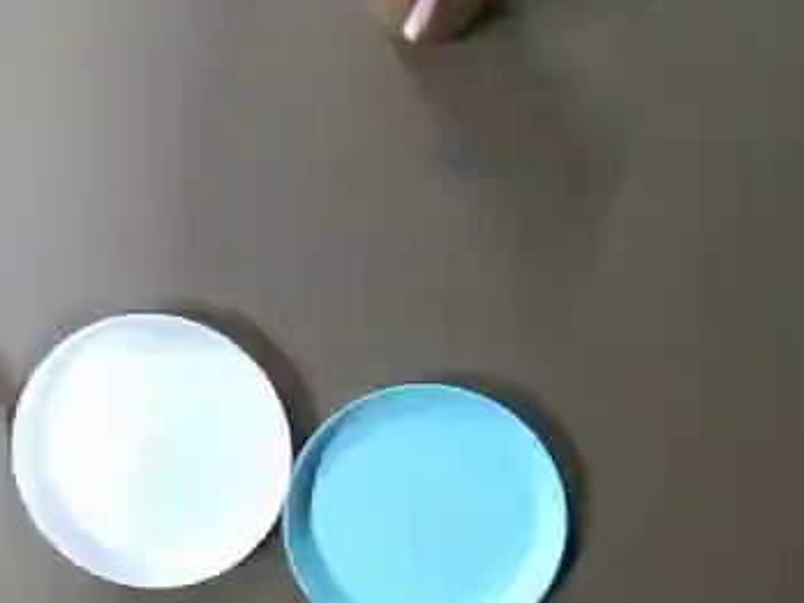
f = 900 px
Q1. Determine the physical width of the white plate at x=153, y=451. Roughly is fine.
A1. Roughly 185 mm.

